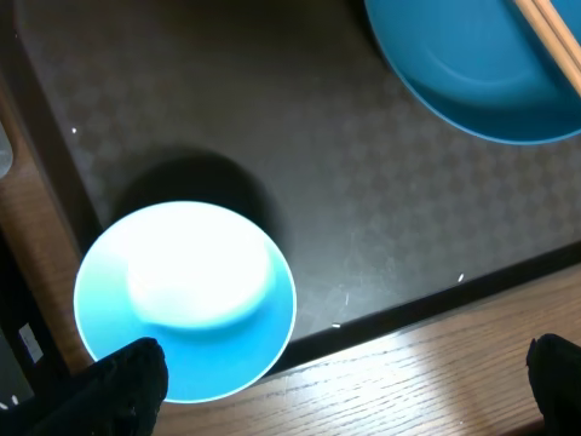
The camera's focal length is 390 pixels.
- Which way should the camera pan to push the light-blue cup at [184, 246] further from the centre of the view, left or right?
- Right.
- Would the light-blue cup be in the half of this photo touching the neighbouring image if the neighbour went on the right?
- No.
